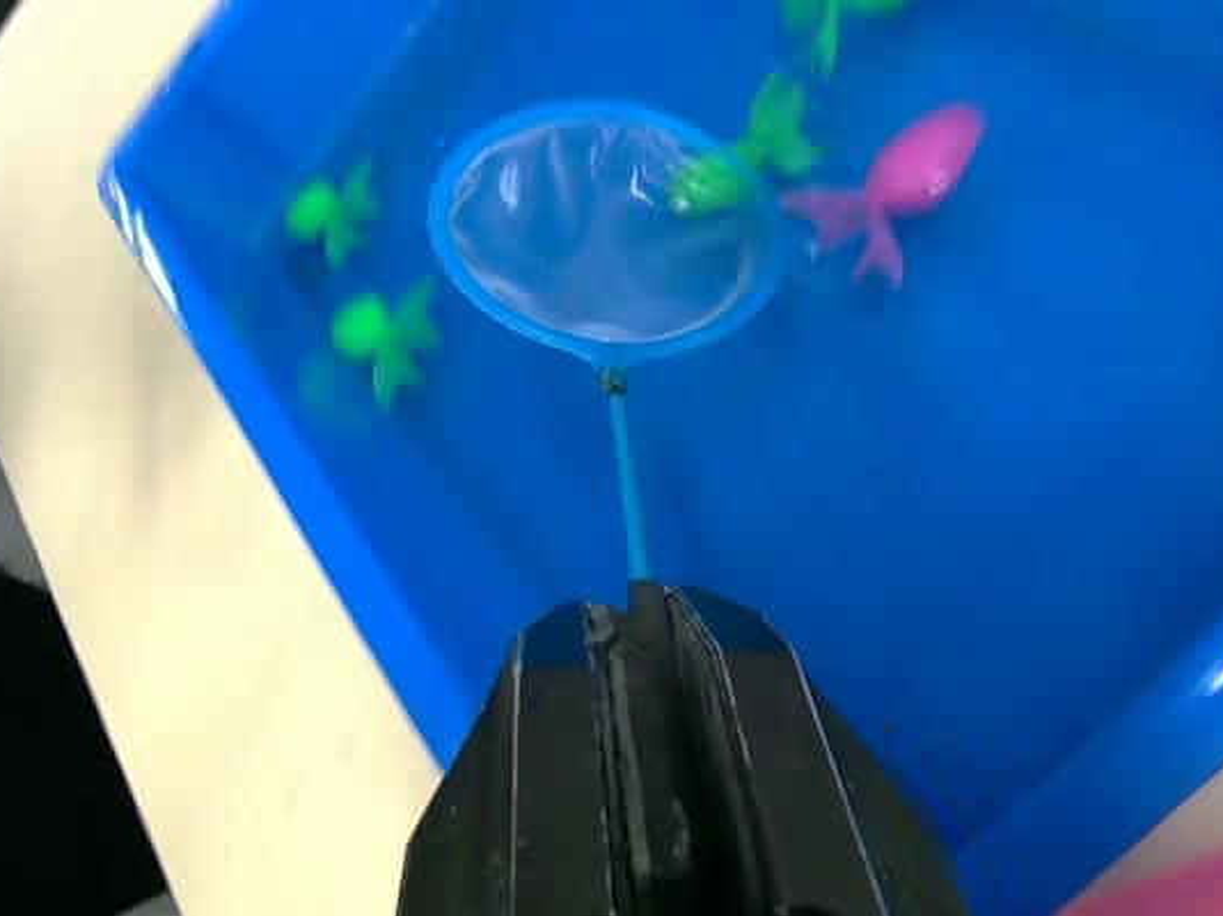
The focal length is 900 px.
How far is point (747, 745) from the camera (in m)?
0.06
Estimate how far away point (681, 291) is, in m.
0.18
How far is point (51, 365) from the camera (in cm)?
39.5
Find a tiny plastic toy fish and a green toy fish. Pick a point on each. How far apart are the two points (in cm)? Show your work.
Tiny plastic toy fish: pixel (328, 216), depth ≈ 26.6 cm
Green toy fish: pixel (715, 182), depth ≈ 18.5 cm
Difference in the image plane ≈ 10.6 cm
Depth difference = 26.6 − 18.5 = 8.1 cm
Distance = √(difference in the image plane² + depth difference²) = √(10.6² + 8.1²) = 13.3 cm
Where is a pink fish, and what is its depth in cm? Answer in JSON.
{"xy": [919, 166], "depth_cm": 17.8}
